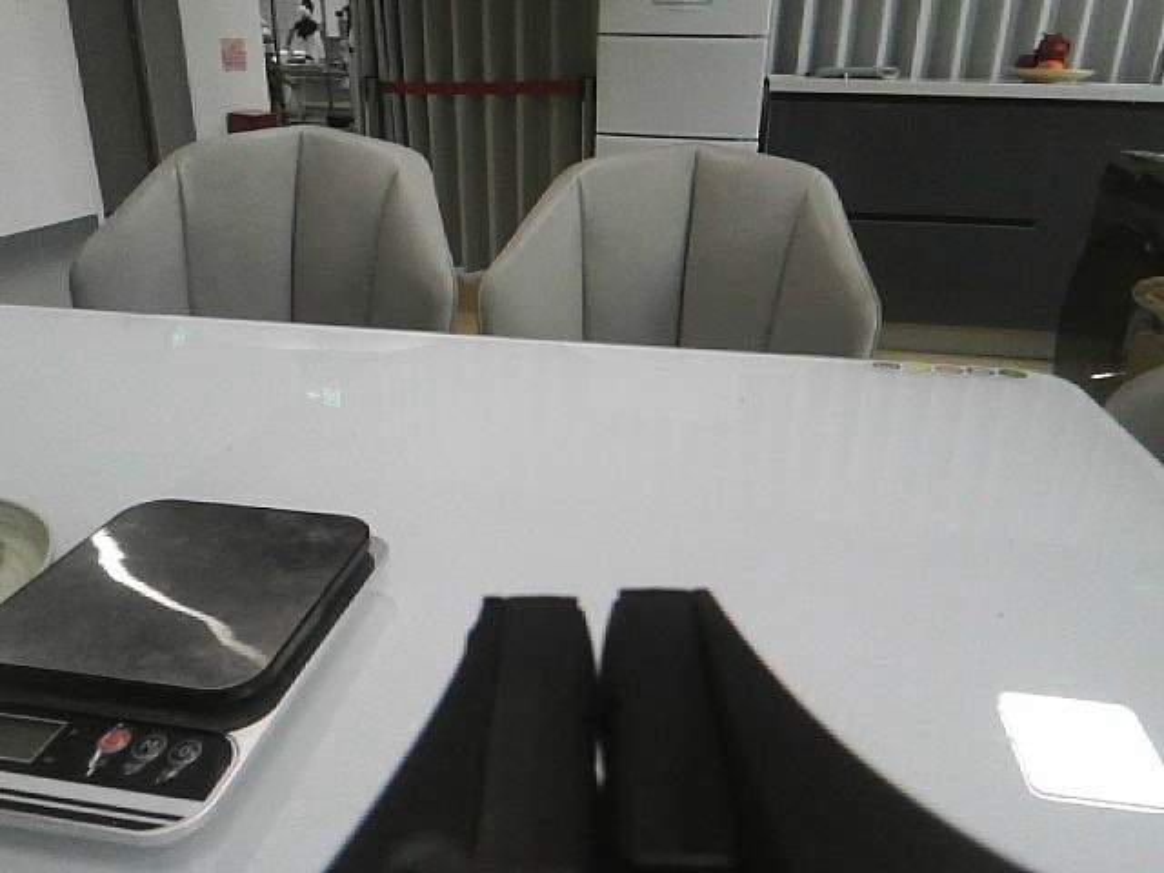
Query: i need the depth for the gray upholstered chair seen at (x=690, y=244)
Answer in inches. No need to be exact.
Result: 47 inches
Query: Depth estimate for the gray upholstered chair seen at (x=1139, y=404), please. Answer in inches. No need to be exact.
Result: 30 inches
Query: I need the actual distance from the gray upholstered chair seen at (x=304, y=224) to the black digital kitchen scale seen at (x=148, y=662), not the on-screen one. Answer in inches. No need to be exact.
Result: 38 inches
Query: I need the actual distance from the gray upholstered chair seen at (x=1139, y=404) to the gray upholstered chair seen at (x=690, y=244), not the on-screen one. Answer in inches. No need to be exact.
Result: 23 inches
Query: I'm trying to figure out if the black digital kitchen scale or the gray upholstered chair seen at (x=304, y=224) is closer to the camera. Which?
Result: The black digital kitchen scale
